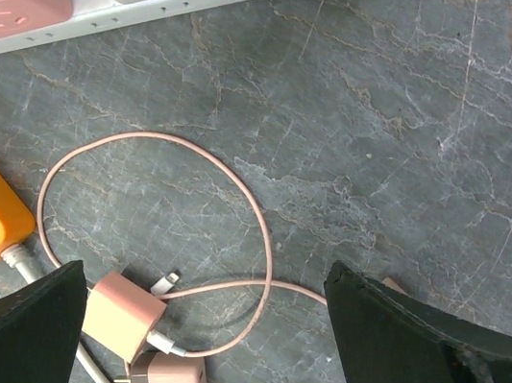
If I nudge the white power strip horizontally to decrease its separation from the gripper, does it move right or left?
Answer:
right
Which side edge of the frame is the white power strip farthest from: left or right?
Answer:
right
